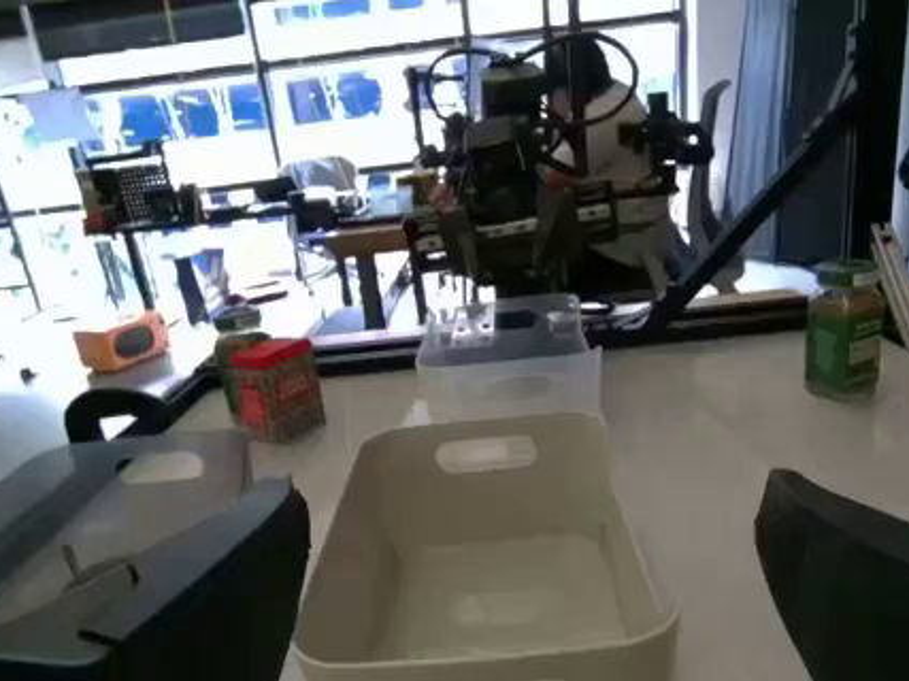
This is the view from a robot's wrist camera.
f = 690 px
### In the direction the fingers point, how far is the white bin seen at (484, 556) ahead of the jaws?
approx. 24.3 cm

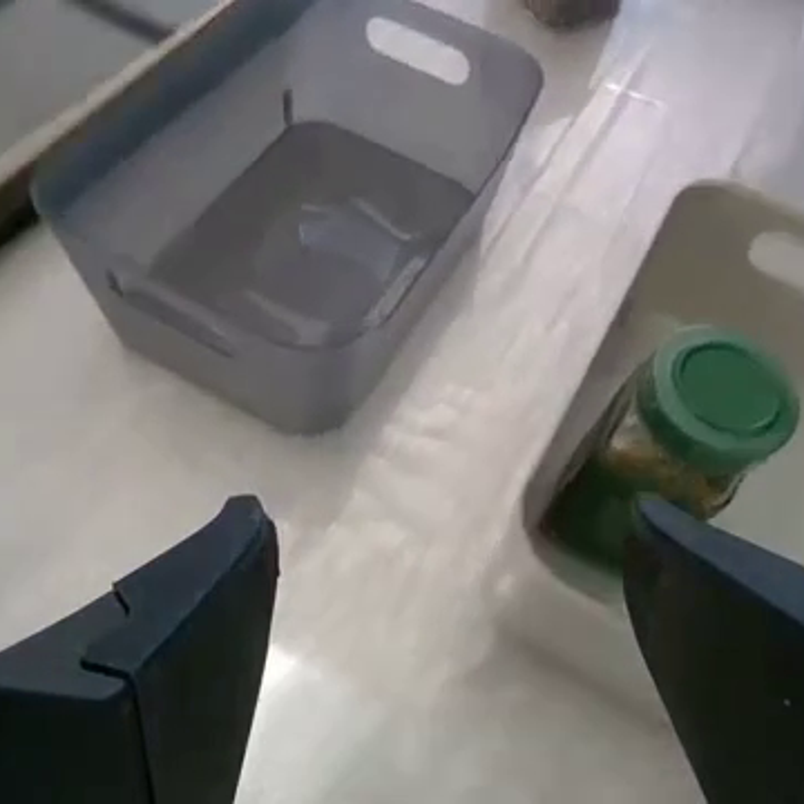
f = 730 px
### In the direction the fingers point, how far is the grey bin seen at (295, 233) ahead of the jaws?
approx. 28.0 cm

